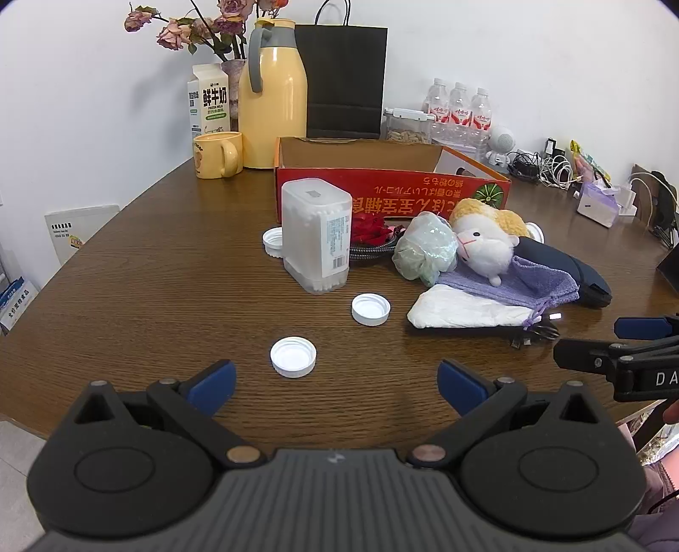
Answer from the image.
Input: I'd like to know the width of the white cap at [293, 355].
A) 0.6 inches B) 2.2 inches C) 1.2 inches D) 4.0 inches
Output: C)
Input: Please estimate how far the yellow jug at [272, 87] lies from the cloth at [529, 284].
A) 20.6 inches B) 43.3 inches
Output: A)
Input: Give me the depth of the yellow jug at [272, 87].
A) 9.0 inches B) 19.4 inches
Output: B)
